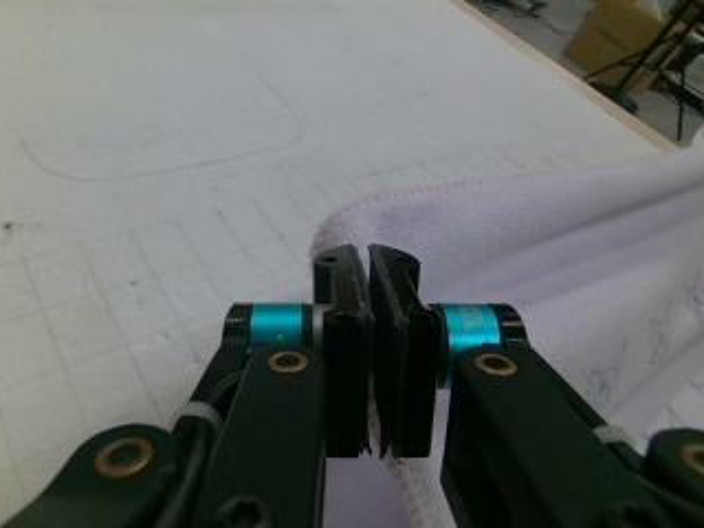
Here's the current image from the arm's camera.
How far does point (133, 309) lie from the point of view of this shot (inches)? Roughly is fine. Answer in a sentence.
Relative to the camera, point (133, 309) sits at a depth of 7in.

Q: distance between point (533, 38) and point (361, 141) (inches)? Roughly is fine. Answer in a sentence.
Taking depth into account, point (533, 38) and point (361, 141) are 117in apart.

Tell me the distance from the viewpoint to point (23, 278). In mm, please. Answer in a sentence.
The depth of point (23, 278) is 158mm.

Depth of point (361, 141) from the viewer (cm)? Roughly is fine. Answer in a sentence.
Point (361, 141) sits 29cm from the camera.

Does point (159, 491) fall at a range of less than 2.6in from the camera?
yes

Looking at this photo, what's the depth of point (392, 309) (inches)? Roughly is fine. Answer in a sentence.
Point (392, 309) sits 3in from the camera.

